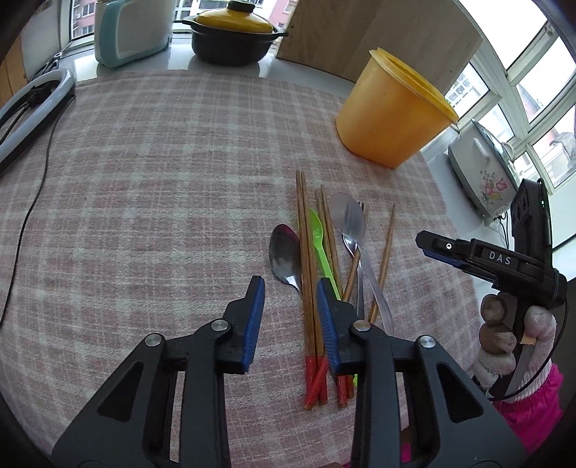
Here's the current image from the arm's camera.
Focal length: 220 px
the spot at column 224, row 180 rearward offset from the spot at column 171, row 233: 39mm
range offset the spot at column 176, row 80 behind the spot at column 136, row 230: 91mm
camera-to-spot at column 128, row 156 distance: 172mm
